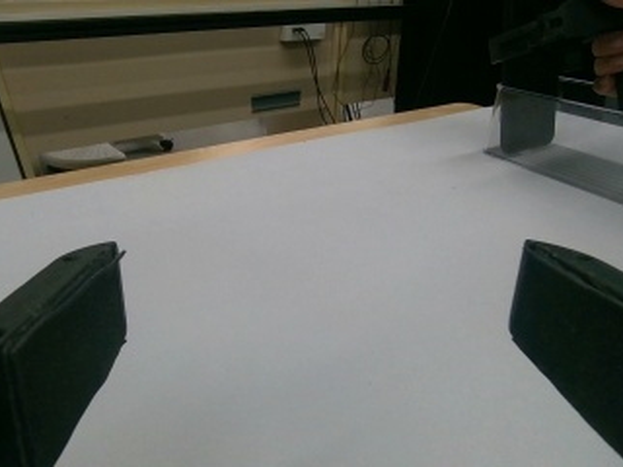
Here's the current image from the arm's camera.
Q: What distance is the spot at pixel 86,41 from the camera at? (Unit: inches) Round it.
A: approximately 47 inches
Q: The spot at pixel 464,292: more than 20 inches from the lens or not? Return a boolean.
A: false
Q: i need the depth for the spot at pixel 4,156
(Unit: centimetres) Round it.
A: approximately 118 centimetres
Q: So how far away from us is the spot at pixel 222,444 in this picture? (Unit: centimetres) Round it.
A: approximately 18 centimetres
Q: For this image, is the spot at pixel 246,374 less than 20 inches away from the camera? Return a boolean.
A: true
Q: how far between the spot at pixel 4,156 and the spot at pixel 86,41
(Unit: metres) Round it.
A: approximately 0.42 metres
